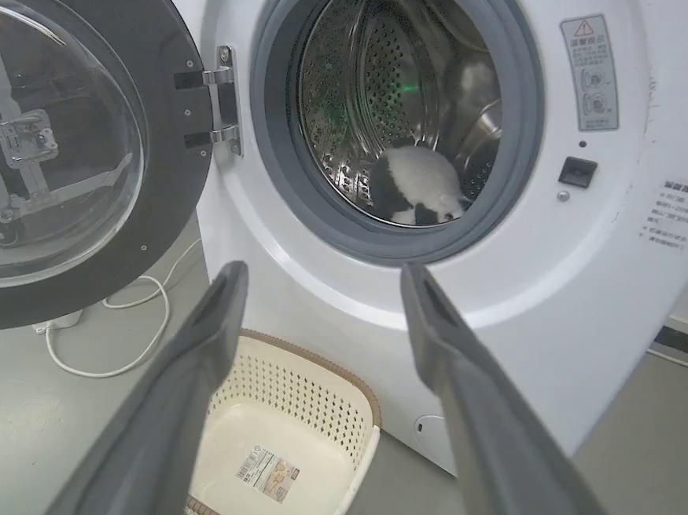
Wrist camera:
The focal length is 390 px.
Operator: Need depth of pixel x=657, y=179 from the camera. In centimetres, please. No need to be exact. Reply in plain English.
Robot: Along the camera's viewing axis, pixel x=657, y=179 is 28 centimetres out.
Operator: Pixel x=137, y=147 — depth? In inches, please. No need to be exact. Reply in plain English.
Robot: Relative to the camera, pixel x=137, y=147 sits at a depth of 15 inches.
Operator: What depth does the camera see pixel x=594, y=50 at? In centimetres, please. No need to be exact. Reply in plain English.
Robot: In camera coordinates, pixel x=594, y=50 has a depth of 28 centimetres.
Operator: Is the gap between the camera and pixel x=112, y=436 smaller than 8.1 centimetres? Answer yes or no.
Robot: yes
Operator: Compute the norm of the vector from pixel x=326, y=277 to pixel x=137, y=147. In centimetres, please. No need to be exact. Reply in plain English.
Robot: A straight line from pixel x=326, y=277 to pixel x=137, y=147 would be 29 centimetres long.
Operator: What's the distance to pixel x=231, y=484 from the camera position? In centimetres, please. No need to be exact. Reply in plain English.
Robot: In camera coordinates, pixel x=231, y=484 has a depth of 55 centimetres.
